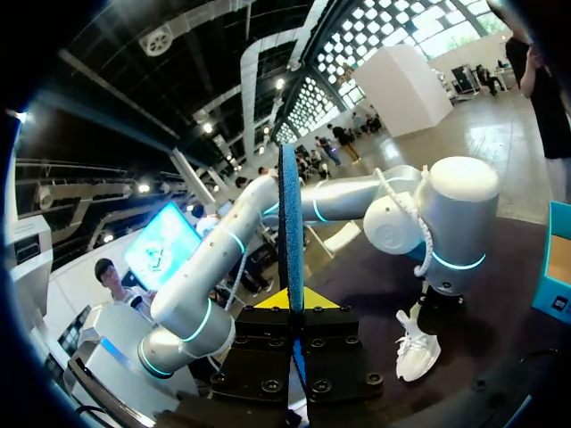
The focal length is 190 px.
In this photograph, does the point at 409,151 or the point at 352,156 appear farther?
the point at 352,156

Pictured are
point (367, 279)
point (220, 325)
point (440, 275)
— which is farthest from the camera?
point (367, 279)

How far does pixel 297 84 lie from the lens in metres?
6.606

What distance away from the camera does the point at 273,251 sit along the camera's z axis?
12.471 feet

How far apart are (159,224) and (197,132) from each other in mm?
5625

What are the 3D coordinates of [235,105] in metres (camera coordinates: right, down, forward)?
(-2.356, -4.309, 5.909)

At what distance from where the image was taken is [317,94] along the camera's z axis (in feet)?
21.584

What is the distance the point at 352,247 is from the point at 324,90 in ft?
25.431

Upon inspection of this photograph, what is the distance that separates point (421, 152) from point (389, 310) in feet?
12.902

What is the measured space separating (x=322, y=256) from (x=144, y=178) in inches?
258.04

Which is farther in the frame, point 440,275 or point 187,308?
point 187,308

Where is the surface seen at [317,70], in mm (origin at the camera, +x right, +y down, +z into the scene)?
(786, -6137, 5963)

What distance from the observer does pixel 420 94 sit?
3533 millimetres

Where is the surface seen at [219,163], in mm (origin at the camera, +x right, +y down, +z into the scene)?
(-3300, -2348, 7209)

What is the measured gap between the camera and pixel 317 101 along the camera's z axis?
265.84 inches

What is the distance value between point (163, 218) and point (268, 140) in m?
6.447

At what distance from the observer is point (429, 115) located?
3746 millimetres

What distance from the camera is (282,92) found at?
6705 millimetres

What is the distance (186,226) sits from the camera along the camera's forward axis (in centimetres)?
173.5

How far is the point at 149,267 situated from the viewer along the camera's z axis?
5.341ft

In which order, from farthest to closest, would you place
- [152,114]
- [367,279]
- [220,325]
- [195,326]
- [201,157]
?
[201,157] > [152,114] > [367,279] > [220,325] > [195,326]

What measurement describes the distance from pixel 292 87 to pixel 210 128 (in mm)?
3897

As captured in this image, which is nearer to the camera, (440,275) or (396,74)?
(440,275)
